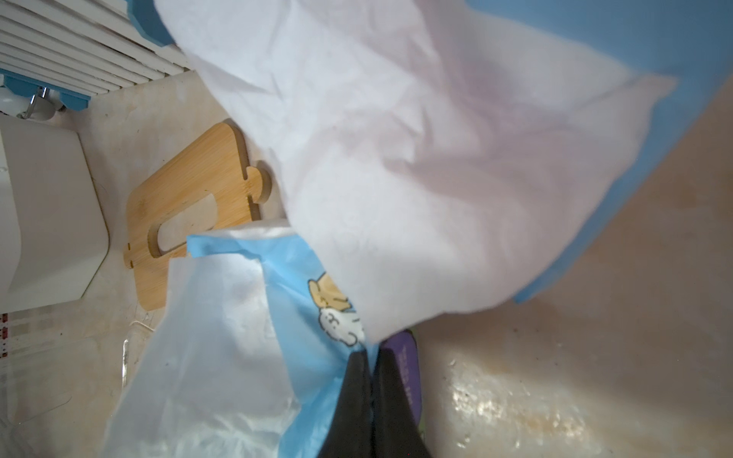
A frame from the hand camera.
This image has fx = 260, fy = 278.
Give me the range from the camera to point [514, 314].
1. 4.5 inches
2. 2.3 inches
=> 1
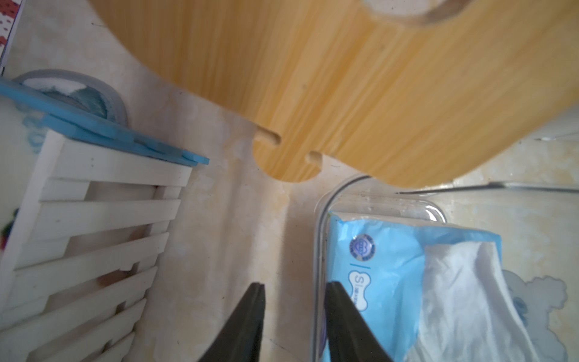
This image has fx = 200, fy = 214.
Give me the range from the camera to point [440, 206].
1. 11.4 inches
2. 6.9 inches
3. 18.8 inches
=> 2
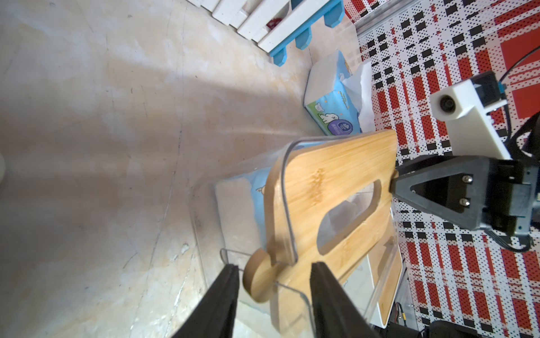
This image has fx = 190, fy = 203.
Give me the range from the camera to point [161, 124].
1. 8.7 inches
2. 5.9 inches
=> 2
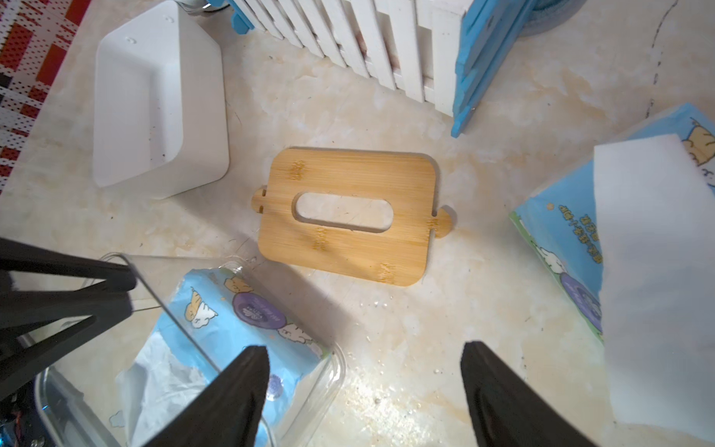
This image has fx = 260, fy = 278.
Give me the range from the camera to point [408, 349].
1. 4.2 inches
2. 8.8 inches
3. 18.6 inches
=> 2
